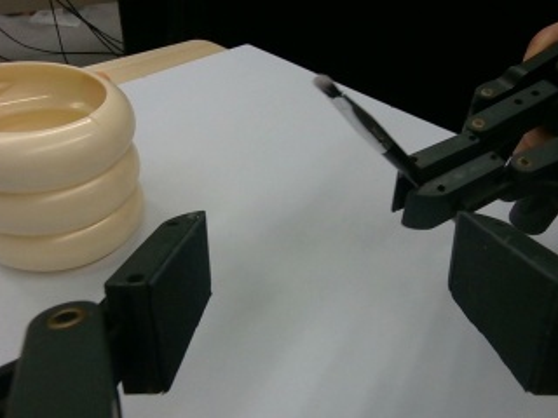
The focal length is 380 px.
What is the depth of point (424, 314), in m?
0.27
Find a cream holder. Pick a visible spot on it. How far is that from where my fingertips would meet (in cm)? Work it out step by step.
Where the fingertips would meet: at (332, 234), depth: about 11.4 cm
Cream holder: at (34, 154), depth: about 17.7 cm
Forward = object depth - fingertip depth = 17.7 - 11.4 = 6.3 cm
Right of the fingertips: about -13.5 cm
Down from the fingertips: about -3.4 cm
Total distance = sqrt(forward^2 + right^2 + down^2) = sqrt(6.3^2 + (-13.5)^2 + (-3.4)^2) = 15.3 cm
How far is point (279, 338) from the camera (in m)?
0.23
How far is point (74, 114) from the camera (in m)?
0.25
